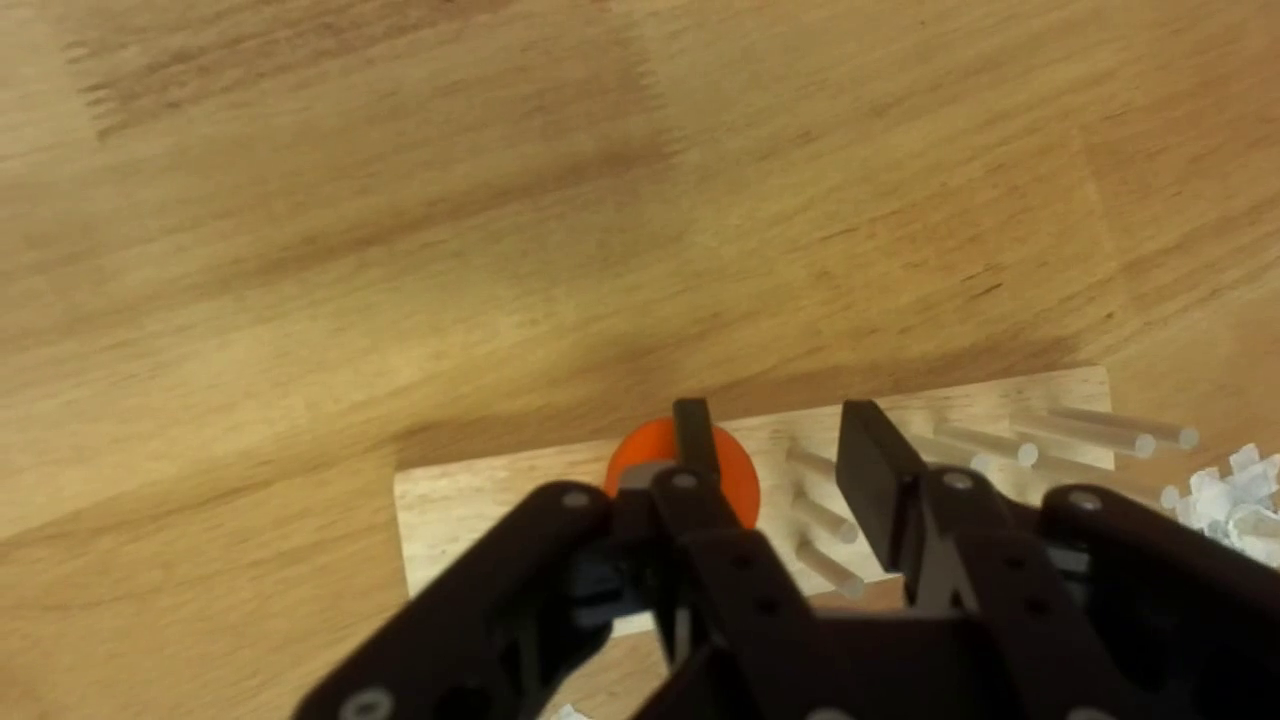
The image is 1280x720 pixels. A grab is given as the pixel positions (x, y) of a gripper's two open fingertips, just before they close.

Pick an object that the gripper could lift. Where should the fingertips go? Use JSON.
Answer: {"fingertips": [[1067, 374], [1079, 468]]}

